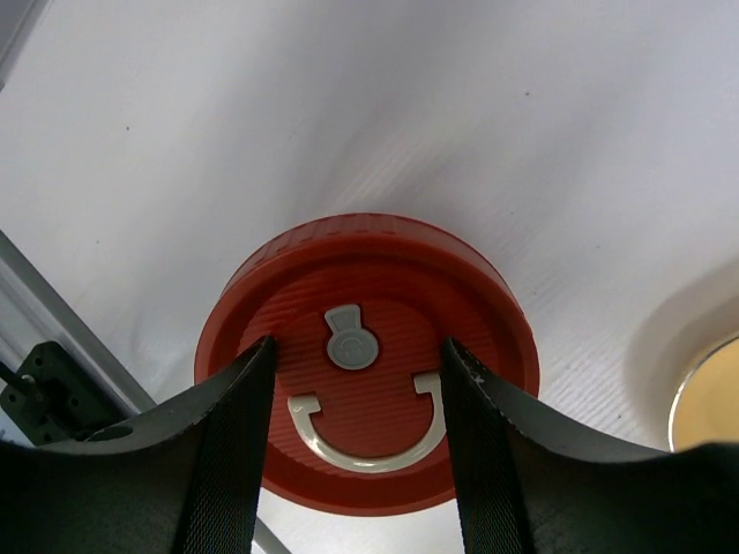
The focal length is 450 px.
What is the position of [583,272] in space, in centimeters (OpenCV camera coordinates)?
(11.1, -0.4, 23.3)

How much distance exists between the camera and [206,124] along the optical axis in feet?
0.90

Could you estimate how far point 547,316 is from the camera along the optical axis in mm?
241

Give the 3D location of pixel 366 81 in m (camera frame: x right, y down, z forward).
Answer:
(-0.002, -0.110, 0.248)

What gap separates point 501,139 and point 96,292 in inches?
11.10

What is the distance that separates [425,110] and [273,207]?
0.10m

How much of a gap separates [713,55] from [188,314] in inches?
12.49

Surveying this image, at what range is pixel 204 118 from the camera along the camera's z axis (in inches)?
10.78

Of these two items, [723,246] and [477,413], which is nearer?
[477,413]

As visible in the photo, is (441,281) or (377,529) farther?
(377,529)

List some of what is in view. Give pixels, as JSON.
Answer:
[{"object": "grey half-ring handle", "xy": [367, 464]}]

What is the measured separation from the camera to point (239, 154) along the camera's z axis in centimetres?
27.1

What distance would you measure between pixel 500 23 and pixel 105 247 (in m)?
0.28

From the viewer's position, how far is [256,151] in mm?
268

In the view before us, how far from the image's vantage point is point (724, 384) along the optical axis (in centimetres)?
21.4

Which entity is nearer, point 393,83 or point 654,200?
point 654,200

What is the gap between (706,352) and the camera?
8.80 inches

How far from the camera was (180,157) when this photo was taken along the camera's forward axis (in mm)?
281
